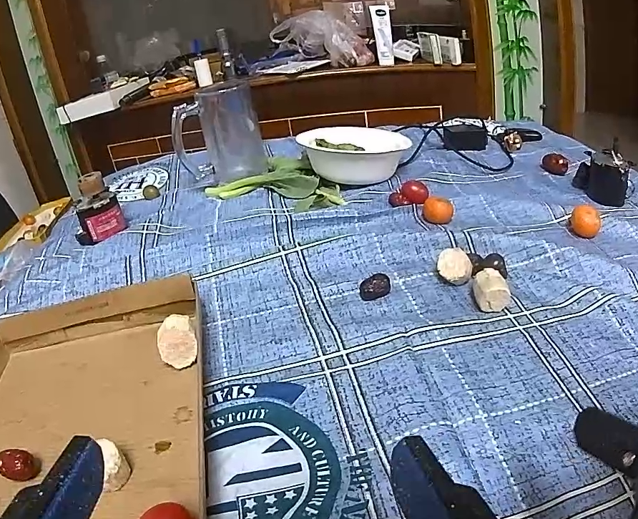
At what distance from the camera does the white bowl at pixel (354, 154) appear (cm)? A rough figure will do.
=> Looks like 51 centimeters.
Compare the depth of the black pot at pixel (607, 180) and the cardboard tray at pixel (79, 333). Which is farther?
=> The black pot, it's more distant.
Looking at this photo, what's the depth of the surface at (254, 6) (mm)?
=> Approximately 1114 millimeters.
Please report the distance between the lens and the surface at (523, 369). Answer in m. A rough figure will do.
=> The camera is 0.27 meters from the surface at (523, 369).
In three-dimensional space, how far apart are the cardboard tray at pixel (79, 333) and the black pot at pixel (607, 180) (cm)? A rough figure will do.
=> The distance is about 61 centimeters.
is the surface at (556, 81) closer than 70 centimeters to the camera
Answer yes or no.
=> no
